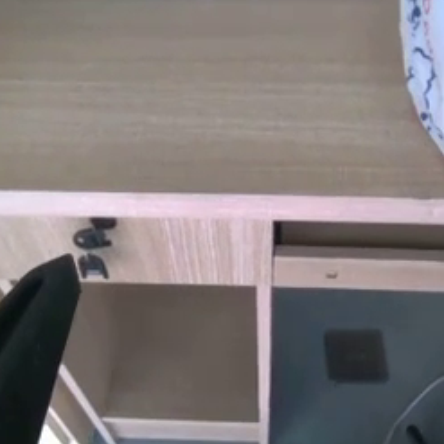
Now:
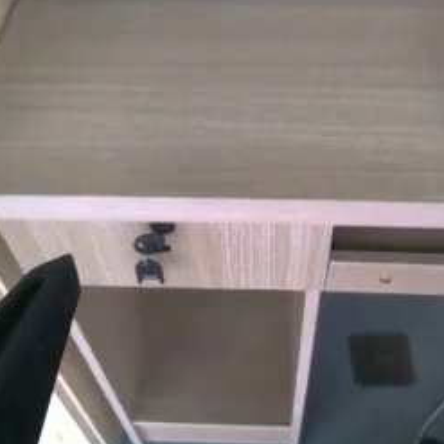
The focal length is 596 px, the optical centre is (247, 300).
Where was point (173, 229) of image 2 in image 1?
[114, 224]
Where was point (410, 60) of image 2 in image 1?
[355, 55]
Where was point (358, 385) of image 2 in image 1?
[333, 381]
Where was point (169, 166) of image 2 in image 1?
[107, 161]
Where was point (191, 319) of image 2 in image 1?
[163, 315]
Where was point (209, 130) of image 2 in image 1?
[149, 125]
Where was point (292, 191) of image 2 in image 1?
[226, 186]
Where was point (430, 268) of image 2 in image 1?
[375, 263]
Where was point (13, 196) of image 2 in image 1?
out of view
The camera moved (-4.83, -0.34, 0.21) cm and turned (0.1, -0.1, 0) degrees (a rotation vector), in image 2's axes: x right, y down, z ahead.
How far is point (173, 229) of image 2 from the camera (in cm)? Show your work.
Match in image 1: (114, 224)
Lens distortion: small
Without the rotation = (114, 224) rotated by (-0.1, 0.1, 0) degrees = (115, 225)
Shift in x = 115 − 173 = -58 px
Pixels from centre = 115 − 247 = -132 px
Depth = (focal length × move right − pixels from centre × move ahead) / shift = (596 × (-4.83) − (-132) × 0.21) / (-58) = (-2878.68 − (-27.72)) / (-58) = -2850.96 / (-58) = 49.2 cm
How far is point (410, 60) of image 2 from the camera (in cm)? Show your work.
Match in image 1: (355, 55)
Lens distortion: small
Without the rotation = (355, 55) rotated by (-0.1, 0.1, 0) degrees = (356, 56)
Shift in x = 356 − 410 = -54 px
Pixels from centre = 356 − 247 = 109 px
Depth = (focal length × move right − pixels from centre × move ahead) / shift = (596 × (-4.83) − 109 × 0.21) / (-54) = (-2878.68 − 22.89) / (-54) = -2901.57 / (-54) = 53.7 cm
